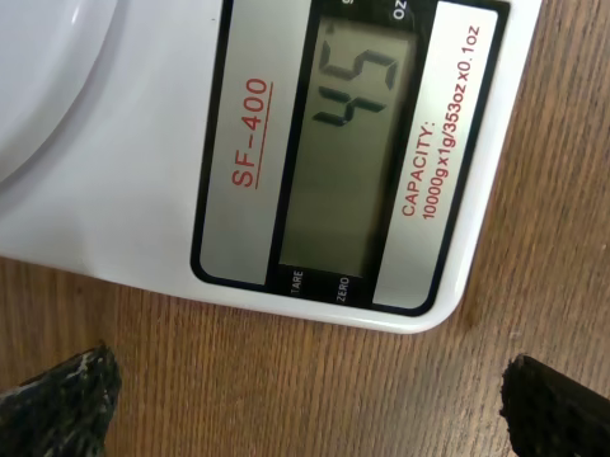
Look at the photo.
Euclidean distance, fingertips → the scale at (229, 152)? Use cm. Number only. Answer: 5.4
Need the left-right offset of the display at (364, 52) wrt the fingertips. Use cm. Number only. Positive means right. Answer: 1.0
Find the distance between the display at (364, 52) and the camera. Use cm. Number only. Answer: 8.3
